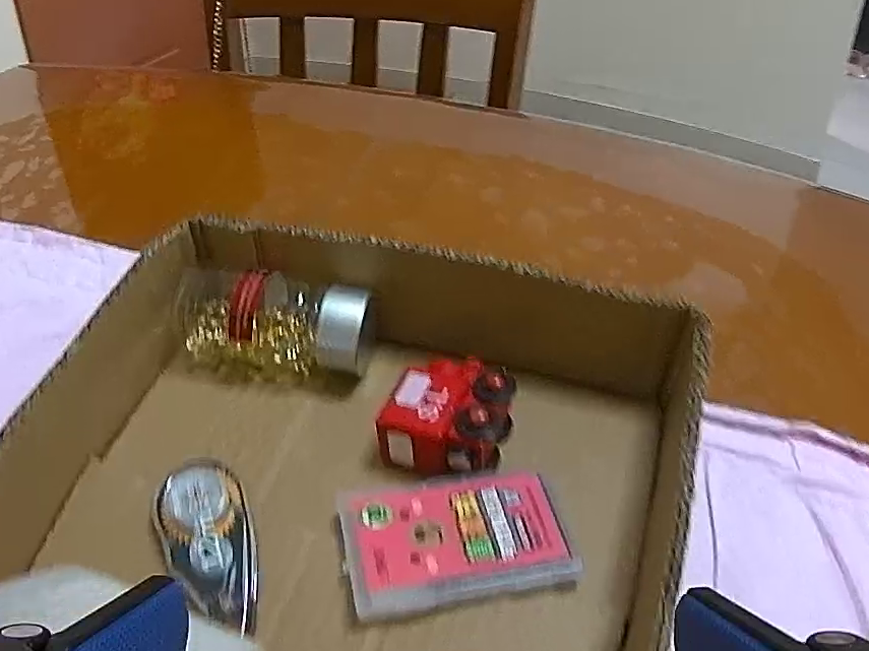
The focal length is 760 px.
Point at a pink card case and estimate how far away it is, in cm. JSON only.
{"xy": [455, 545], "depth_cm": 27.9}
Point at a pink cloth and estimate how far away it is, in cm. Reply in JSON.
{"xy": [867, 510], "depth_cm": 31.8}
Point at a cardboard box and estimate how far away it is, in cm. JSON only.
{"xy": [674, 490], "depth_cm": 25.9}
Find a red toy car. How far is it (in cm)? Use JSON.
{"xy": [445, 413], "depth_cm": 30.5}
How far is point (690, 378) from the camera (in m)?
0.29
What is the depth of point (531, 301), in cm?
32.8
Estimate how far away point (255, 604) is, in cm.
27.6
